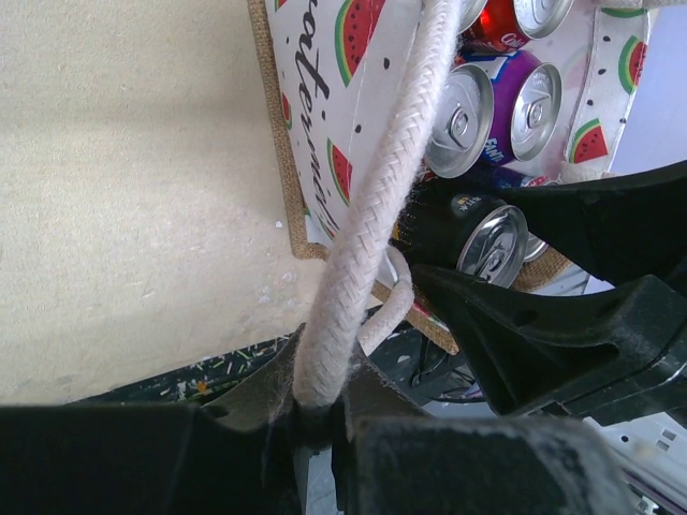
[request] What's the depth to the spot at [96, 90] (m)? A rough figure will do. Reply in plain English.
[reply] The camera is separated from the spot at [96, 90] by 0.21 m.
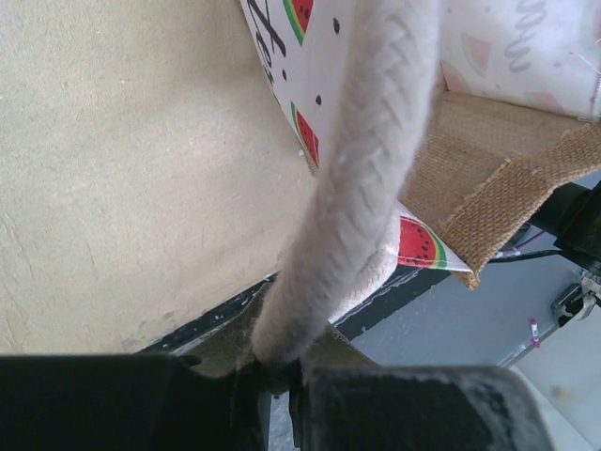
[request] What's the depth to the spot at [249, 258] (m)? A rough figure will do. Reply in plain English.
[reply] The camera is separated from the spot at [249, 258] by 0.30 m.
